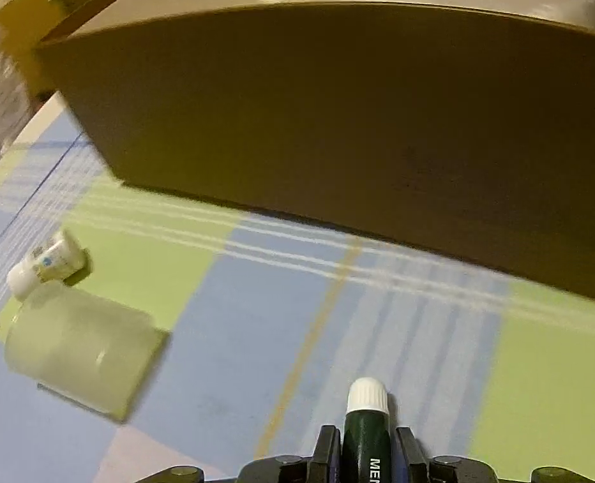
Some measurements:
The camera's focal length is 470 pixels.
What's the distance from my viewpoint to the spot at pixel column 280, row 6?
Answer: The camera is 143 millimeters from the spot at pixel column 280, row 6.
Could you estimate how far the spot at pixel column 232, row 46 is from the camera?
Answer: I'd estimate 168 millimeters.
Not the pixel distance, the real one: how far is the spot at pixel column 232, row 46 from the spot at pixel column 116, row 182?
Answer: Just about 191 millimeters.
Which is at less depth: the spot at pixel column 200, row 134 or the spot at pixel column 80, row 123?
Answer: It looks like the spot at pixel column 200, row 134 is nearer.
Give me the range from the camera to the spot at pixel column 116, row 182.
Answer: The depth is 325 millimeters.
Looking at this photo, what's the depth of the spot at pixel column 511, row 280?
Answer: It's about 191 millimeters away.
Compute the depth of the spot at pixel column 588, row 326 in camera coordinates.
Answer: It's 167 millimeters away.
